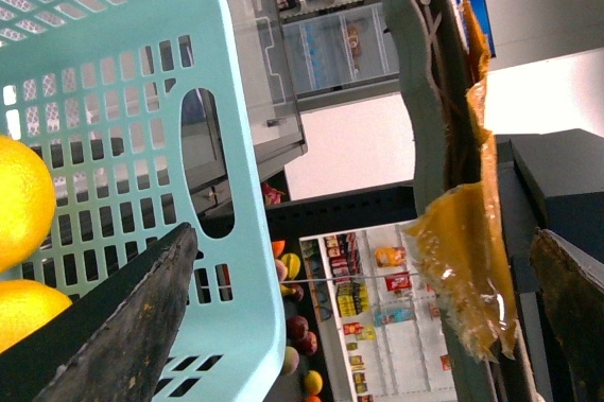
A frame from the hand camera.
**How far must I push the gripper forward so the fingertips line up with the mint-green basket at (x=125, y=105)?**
21 cm

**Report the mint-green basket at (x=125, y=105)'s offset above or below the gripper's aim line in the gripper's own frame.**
down by 6 cm

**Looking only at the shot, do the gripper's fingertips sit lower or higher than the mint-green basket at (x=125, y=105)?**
lower

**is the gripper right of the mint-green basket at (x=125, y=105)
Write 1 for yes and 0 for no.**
1

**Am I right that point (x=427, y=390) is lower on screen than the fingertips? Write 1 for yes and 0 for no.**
1

